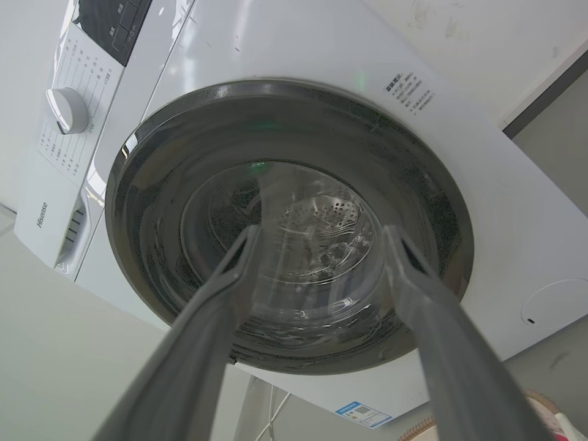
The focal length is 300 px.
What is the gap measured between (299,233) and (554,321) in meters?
0.461

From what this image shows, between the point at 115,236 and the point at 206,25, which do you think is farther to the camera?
the point at 115,236

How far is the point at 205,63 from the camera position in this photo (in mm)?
341

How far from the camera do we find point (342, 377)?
1.996ft

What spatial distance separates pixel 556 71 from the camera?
0.783 m

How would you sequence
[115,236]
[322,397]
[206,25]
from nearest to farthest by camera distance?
[206,25], [115,236], [322,397]

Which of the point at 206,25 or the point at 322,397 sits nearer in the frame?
the point at 206,25

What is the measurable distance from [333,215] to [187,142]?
0.231m

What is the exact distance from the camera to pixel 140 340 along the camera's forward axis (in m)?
1.204

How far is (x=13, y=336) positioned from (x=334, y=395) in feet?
3.739

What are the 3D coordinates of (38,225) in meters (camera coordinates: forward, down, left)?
(0.509, 0.007, 0.410)

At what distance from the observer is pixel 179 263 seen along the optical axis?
492 millimetres

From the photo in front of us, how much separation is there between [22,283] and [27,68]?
0.764 m

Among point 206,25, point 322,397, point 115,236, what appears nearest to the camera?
point 206,25

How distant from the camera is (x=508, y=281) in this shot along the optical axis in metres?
0.446

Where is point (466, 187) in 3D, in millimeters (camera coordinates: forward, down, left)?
(377, -44, -223)

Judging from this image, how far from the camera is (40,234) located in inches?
20.32

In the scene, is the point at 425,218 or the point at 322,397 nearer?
the point at 425,218

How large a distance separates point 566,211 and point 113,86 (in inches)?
24.38

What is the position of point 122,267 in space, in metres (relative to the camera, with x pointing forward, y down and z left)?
(0.476, 0.071, 0.257)

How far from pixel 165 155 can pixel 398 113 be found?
10.77 inches

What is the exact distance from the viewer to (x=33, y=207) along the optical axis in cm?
49.8

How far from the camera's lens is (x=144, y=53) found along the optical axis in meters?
0.369
